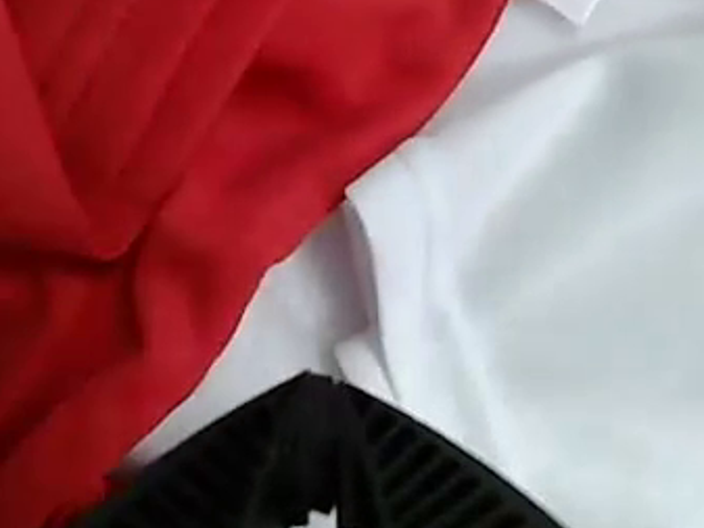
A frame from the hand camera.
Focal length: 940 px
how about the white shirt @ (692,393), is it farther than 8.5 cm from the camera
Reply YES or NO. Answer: YES
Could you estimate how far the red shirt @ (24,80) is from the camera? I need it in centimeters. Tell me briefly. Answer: 14.7 cm.
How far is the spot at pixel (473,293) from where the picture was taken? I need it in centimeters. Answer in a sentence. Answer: That's 17.8 cm.
